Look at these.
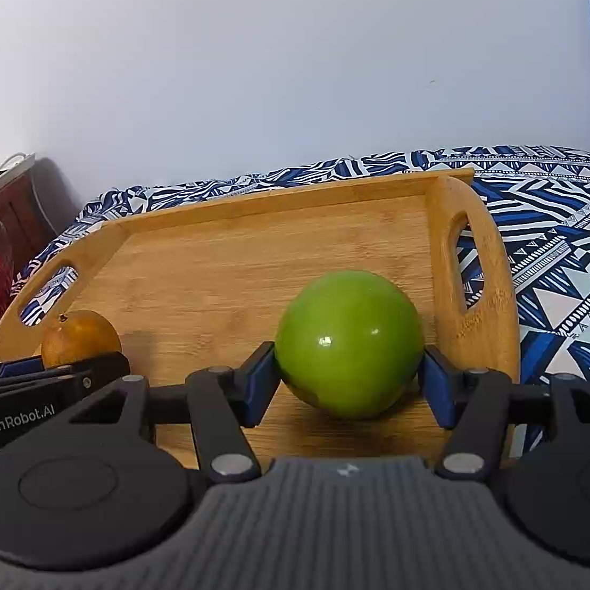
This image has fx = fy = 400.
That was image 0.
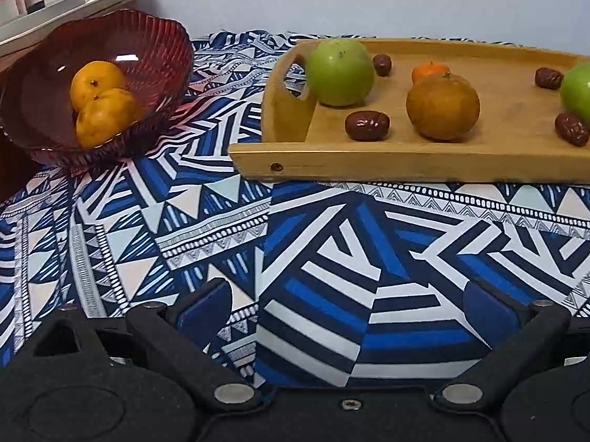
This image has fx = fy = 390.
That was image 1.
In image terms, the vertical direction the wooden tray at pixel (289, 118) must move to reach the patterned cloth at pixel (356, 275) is down.
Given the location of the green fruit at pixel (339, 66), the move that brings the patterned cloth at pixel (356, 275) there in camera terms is 0.012 metres left, 0.140 metres up and 0.095 metres forward.
